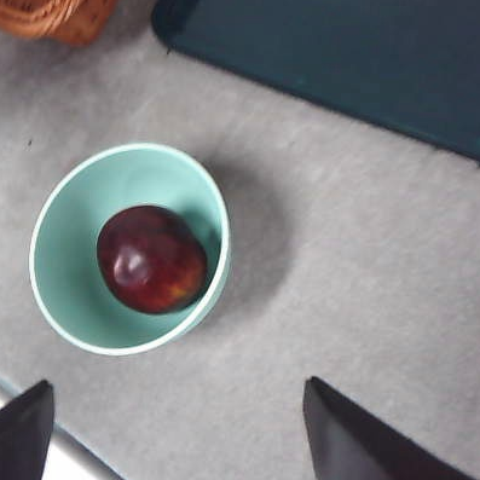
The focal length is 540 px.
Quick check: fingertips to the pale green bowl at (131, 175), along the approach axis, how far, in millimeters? About 225 mm, forward only.
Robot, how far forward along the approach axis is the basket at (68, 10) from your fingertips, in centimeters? 28.1 cm from the fingertips.
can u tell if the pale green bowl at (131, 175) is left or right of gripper For the pale green bowl at (131, 175), it's left.
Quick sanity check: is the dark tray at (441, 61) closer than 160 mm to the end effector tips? No
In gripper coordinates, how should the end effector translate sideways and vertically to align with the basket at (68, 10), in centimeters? Aligning the claw with the basket at (68, 10) in the gripper frame takes 6.9 cm to the left and 9.8 cm up.
